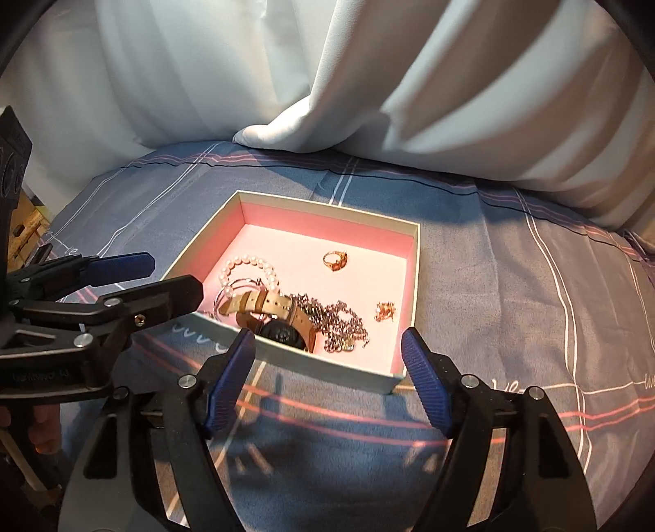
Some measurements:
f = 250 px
What's the 3D distance pixel 368,176 to pixel 115,345 (cm)? Just the number. 36.2
what is distance of pixel 505,278 to the camera
Report lengths in cm. Just the number. 22.3
Give an estimate of the distance between pixel 505,278 and pixel 376,461. Report lengths in cm. Just the number. 22.1
Depth to pixel 115,345, please. Report lengths in cm. Just the number. 6.2
How far from pixel 278,65 is pixel 298,97 (cm)? Just the number. 7.3
Pixel 376,461 or pixel 298,97: which one is nearer the camera? pixel 376,461
